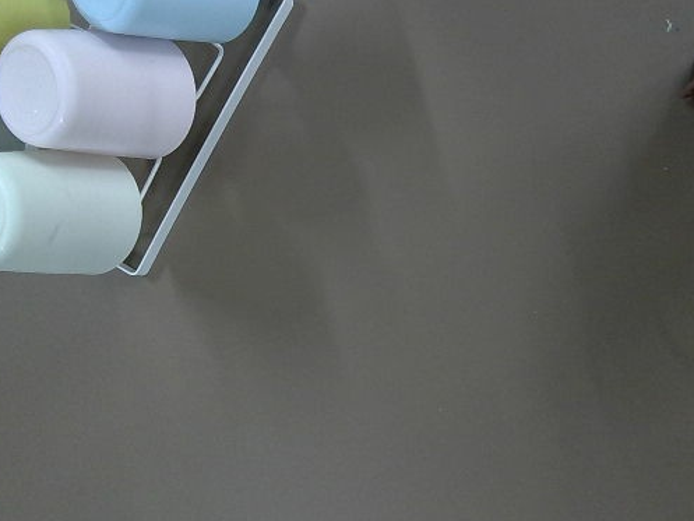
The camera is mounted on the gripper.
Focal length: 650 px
Could you estimate how far point 212,285 is from the camera? Measure in inches. Leave out the unit.
18.1
Tell me the distance from the camera to point 228,164. Measure in inches. Leave out the unit.
18.2
Taking 12 inches as the threshold, is point 469,64 beyond it from the camera? Write 1 for yes and 0 for no.
1
At what distance from the camera does point 187,418 appear? Measure in inches. Leave out the unit.
18.1
